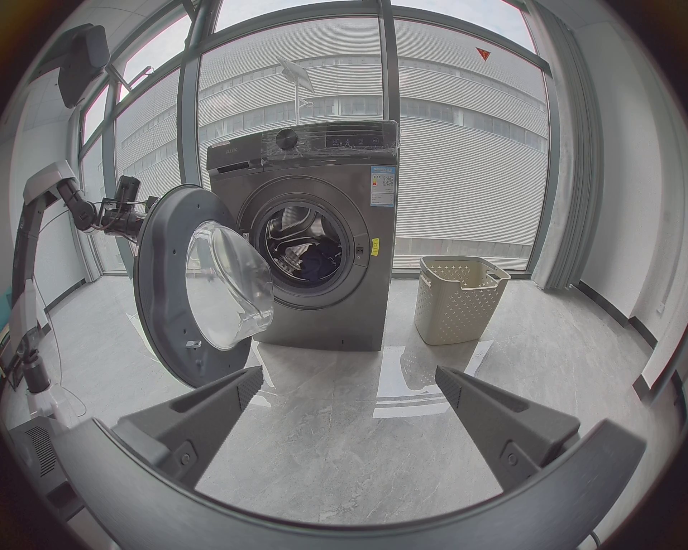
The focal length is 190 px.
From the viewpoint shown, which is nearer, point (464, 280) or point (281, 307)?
point (281, 307)

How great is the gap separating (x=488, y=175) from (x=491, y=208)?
0.249 m

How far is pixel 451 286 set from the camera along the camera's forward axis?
0.625m

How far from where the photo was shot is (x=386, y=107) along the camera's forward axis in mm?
869

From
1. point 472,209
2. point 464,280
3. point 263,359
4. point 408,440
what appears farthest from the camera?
point 472,209

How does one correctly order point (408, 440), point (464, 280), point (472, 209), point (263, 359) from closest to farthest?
point (408, 440) → point (263, 359) → point (464, 280) → point (472, 209)

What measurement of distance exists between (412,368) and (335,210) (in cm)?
66.1

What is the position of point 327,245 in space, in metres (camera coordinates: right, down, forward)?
(-0.056, -0.098, 0.608)

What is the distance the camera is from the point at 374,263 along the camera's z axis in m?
0.574

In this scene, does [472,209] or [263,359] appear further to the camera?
[472,209]

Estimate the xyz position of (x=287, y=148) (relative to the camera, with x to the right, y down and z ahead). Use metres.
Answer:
(-0.154, -0.339, 0.429)

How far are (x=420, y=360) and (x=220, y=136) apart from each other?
6.178ft

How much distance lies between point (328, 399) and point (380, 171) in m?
0.745

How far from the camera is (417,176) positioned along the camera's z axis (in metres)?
1.070

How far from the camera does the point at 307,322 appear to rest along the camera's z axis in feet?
2.333

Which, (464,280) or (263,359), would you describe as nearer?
(263,359)

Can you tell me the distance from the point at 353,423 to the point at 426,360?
400 millimetres

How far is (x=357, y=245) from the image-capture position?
56.0 cm

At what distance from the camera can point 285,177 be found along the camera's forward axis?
1.562ft

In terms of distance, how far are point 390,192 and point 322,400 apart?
2.320ft

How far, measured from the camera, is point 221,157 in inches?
17.56

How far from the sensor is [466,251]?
1306 millimetres

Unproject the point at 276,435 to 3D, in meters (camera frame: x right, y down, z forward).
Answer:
(-0.217, 0.508, 0.450)
